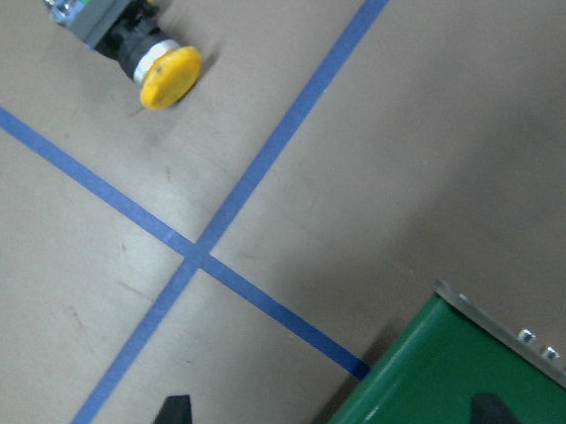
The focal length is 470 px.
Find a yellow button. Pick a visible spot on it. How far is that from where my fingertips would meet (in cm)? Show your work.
Where the fingertips would meet: pixel (333, 400), depth ≈ 16.0 cm
Yellow button: pixel (174, 73), depth ≈ 22.6 cm
Ahead = object depth - fingertip depth = 22.6 - 16.0 = 6.6 cm
Right of the fingertips ≈ -7.2 cm
Down from the fingertips ≈ -13.4 cm
Straight-line distance = √(ahead² + right² + down²) = √(6.6² + (-7.2)² + (-13.4)²) = 16.6 cm
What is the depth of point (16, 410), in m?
0.291
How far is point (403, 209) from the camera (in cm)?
26.2
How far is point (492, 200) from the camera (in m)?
0.260
